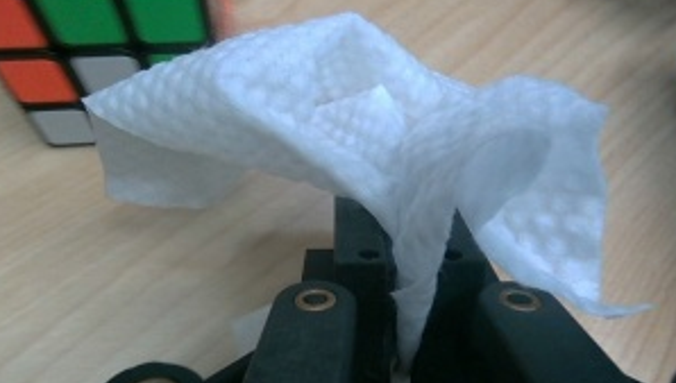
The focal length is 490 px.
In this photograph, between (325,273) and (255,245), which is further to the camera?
(255,245)

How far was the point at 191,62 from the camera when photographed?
90 millimetres

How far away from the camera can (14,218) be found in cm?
13.6

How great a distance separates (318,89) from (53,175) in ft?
0.305

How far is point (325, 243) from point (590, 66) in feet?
0.399

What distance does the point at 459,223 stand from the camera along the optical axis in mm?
90

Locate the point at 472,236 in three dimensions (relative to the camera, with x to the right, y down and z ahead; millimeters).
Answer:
(24, 8, 86)

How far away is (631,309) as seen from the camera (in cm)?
12.7

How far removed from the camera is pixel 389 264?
0.083 m

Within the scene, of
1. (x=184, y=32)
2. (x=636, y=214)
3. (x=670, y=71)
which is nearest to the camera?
(x=184, y=32)

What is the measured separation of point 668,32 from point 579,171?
0.476 ft

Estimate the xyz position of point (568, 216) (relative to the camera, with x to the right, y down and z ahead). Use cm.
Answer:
(4.5, 0.5, 9.5)

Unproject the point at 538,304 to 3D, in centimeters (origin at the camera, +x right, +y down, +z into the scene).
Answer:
(2.9, 1.7, 7.1)

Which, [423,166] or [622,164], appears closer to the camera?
[423,166]

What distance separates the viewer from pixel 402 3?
19.3 cm

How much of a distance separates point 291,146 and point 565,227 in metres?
0.055

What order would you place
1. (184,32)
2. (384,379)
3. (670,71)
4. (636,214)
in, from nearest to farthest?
1. (384,379)
2. (184,32)
3. (636,214)
4. (670,71)

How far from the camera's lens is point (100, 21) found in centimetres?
11.3

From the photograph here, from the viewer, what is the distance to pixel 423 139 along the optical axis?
0.091 metres

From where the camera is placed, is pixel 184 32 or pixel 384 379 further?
pixel 184 32

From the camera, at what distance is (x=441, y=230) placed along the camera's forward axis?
79 millimetres

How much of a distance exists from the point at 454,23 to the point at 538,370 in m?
0.158

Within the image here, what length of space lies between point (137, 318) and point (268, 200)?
0.047m
